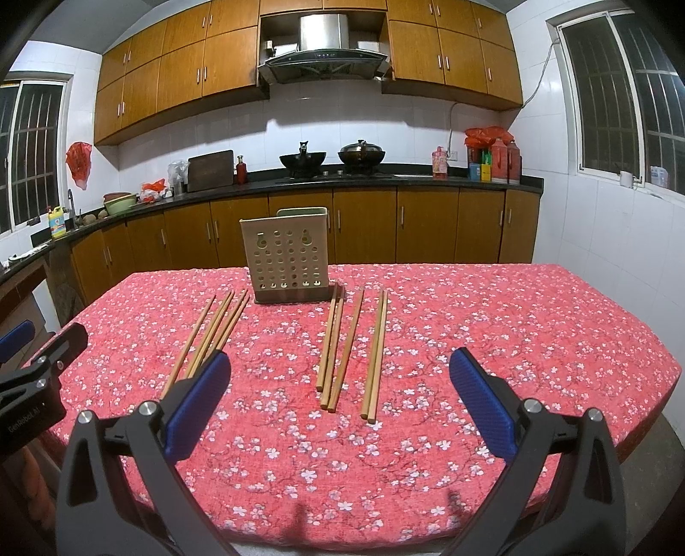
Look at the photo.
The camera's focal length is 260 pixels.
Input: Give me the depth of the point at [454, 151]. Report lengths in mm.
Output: 1876 mm
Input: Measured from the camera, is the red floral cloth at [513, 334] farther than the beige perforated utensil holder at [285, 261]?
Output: no
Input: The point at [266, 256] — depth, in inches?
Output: 15.5 in
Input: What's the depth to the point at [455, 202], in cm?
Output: 150.2 cm
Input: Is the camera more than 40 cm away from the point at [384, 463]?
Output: no
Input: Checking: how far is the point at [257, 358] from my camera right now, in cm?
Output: 29.9 cm
